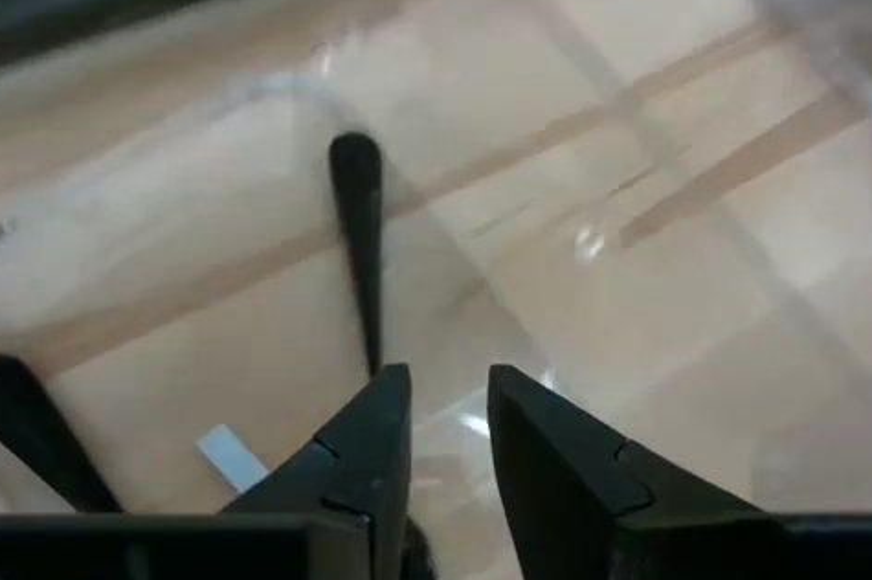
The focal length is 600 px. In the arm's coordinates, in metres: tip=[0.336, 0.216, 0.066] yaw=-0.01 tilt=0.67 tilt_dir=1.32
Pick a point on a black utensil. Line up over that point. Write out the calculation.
Black utensil: pixel (357, 230)
Spot straight below the gripper: (394, 422)
Offset right in the picture ≈ -0.013 m
Offset up in the picture ≈ 0.057 m
Picture right, in the arm's axes = (cos(yaw), sin(yaw)) = (cos(-0.01), sin(-0.01)) = (1.000, -0.010)
Picture up, in the arm's axes = (-sin(yaw), cos(yaw)) = (0.010, 1.000)
Move = offset right × picture right + offset up × picture up = -0.013 × (1.000, -0.010) + 0.057 × (0.010, 1.000) = (-0.012, 0.057) m
New position = tip + move = (0.336, 0.216) + (-0.012, 0.057) = (0.324, 0.273) m
Distance to move = √((-0.012)² + 0.057²) = 0.058 m
Lined up before the move (within 0.02 m)? 0.058 ≥ 0.02, so no
